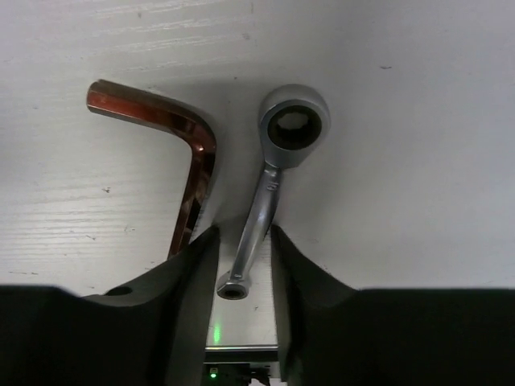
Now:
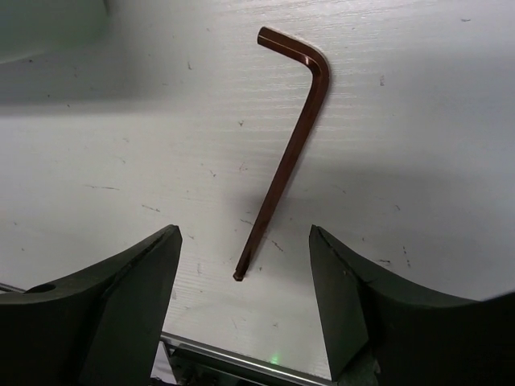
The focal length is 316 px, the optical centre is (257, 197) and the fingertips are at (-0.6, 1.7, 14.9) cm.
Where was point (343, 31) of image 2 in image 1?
[222, 81]
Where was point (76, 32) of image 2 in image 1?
out of view
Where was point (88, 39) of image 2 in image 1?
out of view
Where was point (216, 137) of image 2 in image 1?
[79, 206]
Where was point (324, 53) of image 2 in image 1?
[201, 109]
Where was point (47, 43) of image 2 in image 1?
out of view
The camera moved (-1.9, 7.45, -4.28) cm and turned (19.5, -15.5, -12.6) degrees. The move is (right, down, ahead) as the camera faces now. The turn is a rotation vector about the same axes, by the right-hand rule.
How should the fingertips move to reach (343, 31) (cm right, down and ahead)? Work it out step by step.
In image 1: (222, 81)
Lens distortion: small
Without the rotation = (222, 81) rotated by (-19.5, 15.5, 12.6) degrees = (321, 197)
Shift in y = 197 − 31 = 166 px
Pixels from centre = 197 − 197 = 0 px
Depth = (focal length × move down − pixels from centre × move ahead) / shift = (316 × 7.45 − 0 × (-4.28)) / 166 = (2354.2 − 0) / 166 = 2354.2 / 166 = 14.2 cm
Right of the camera = (x − centre x) × depth / focal length = (343 − 257) × 14.2 / 316 = 3.9 cm
Down from the camera = (y − centre y) × depth / focal length = (31 − 197) × 14.2 / 316 = -7.5 cm
Offset = (right, down, depth) − fingertips = (3.9, -7.5, 14.2) − (-0.6, 1.7, 14.9) = (4.5, -9.2, -0.7) cm
Between the fingers? no
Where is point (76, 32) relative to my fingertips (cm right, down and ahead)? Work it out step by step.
In image 1: out of view, so can't triangulate
Estimated depth ≈ 15.5 cm
Right of the camera ≈ -9.0 cm
Down from the camera ≈ -8.2 cm
Offset = (right, down, depth) − fingertips = (-9.0, -8.2, 15.5) − (-0.6, 1.7, 14.9) = (-8.4, -9.9, 0.6) cm
Between the fingers? no
